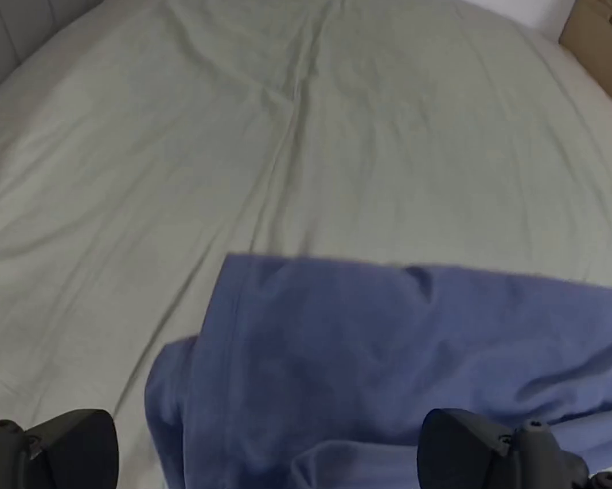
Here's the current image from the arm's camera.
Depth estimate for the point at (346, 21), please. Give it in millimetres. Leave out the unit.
475
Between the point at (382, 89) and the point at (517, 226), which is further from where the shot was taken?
point at (382, 89)
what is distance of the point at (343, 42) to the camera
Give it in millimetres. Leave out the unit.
421
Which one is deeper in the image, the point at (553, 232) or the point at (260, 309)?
point at (553, 232)
